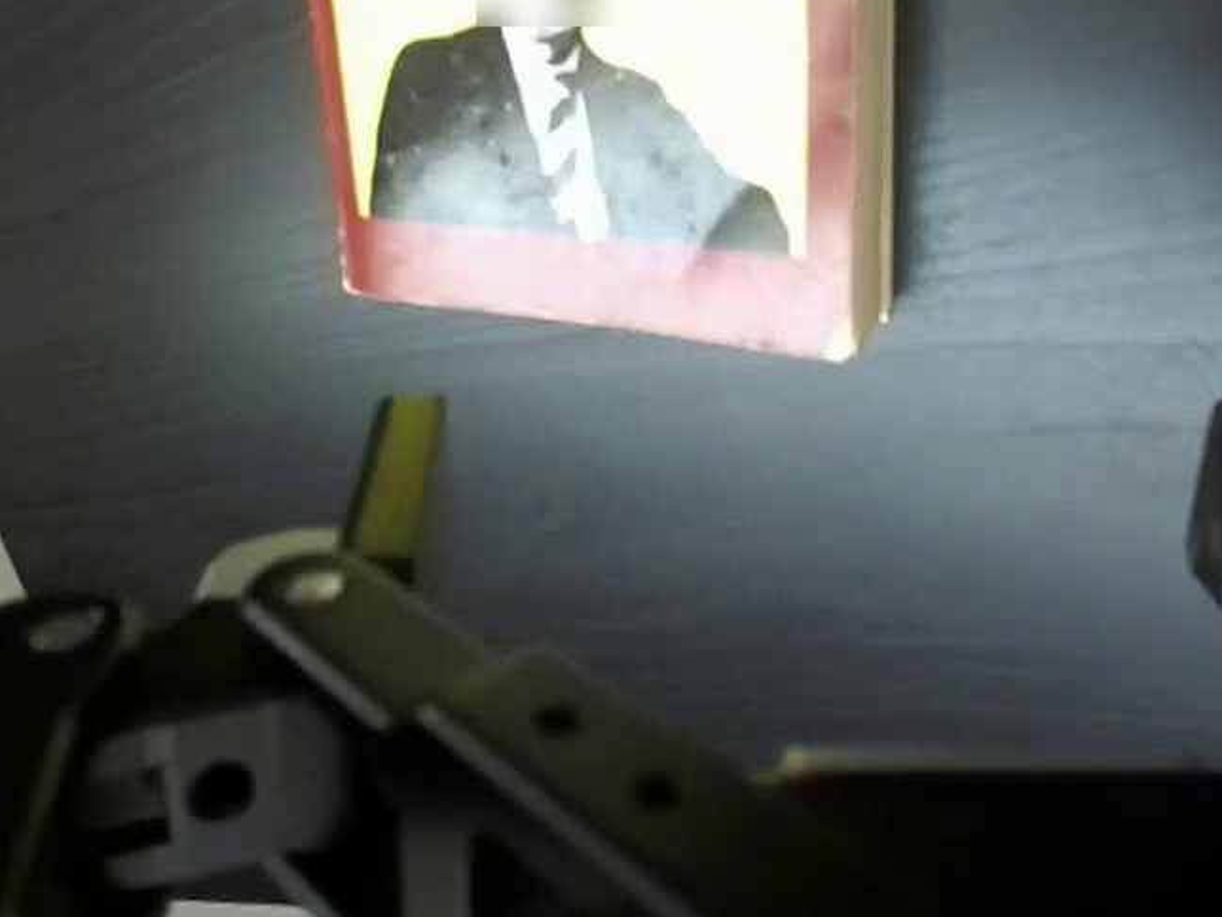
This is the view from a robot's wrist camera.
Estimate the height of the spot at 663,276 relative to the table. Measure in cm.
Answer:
Its height is 1.9cm.
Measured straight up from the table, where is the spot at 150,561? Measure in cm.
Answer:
Its height is 0.0cm.
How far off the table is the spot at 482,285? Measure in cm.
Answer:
It's 1.8cm up.
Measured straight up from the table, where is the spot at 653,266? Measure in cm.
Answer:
Its height is 1.9cm.
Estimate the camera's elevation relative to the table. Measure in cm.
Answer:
The camera is at 22.6cm.
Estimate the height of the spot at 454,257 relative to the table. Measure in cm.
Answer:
Its height is 1.7cm.
